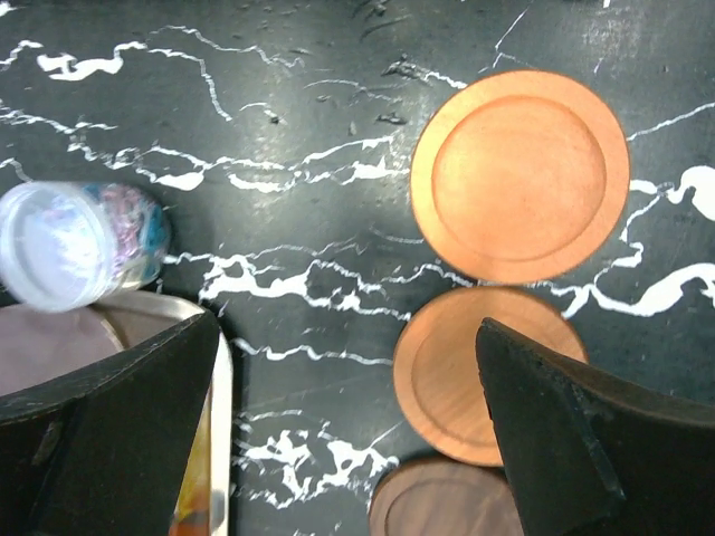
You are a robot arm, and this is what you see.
Could you tell me how far apart point (160, 197) and point (192, 412) really are?
~5.8 in.
Depth check: which is nearer the camera, point (73, 498) or point (512, 48)?
Point (73, 498).
Please report the distance between the lens and point (160, 197).
~9.3 in.
What's the camera depth reading for point (692, 327)?
~7.4 in.
